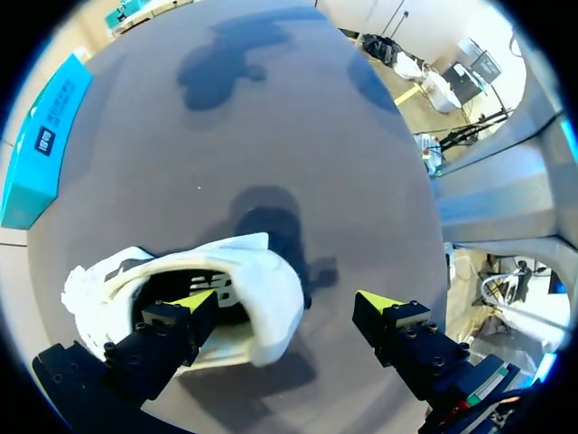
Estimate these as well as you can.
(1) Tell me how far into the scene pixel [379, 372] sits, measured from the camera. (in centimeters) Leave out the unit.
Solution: 18.4
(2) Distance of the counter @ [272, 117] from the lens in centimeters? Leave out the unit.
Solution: 20.4
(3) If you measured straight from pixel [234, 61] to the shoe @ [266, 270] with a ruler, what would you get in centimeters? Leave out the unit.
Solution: 30.3
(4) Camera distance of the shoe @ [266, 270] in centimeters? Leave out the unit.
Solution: 9.8
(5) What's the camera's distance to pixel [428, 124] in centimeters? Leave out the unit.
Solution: 120.1
